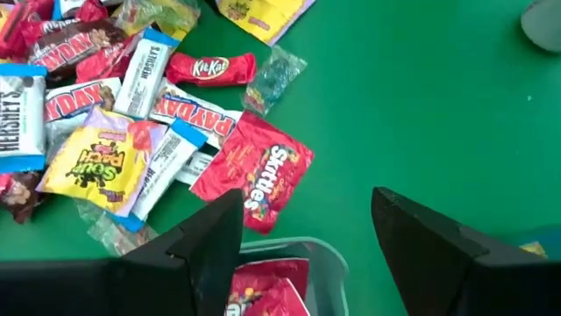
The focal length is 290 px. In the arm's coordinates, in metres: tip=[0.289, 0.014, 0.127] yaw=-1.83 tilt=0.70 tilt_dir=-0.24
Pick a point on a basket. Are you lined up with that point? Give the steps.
Basket: at (289, 254)
Spot straight below the gripper: (296, 234)
Error right in the picture ~ -0.006 m
Error up in the picture ~ -0.016 m
Picture right, in the arm's axes = (cos(yaw), sin(yaw)) = (cos(-1.83), sin(-1.83)) = (-0.256, -0.967)
Picture up, in the arm's axes = (-sin(yaw), cos(yaw)) = (0.967, -0.256)
Move = error right * picture right + error up * picture up = -0.006 * (-0.256, -0.967) + (-0.016) * (0.967, -0.256) = (-0.014, 0.010) m
Target = tip + move = (0.289, 0.014) + (-0.014, 0.010) = (0.275, 0.024) m
Length of the move = sqrt((-0.014)**2 + 0.010**2) = 0.017 m
Lined up (within 0.02 m)? 0.017 < 0.02, so yes
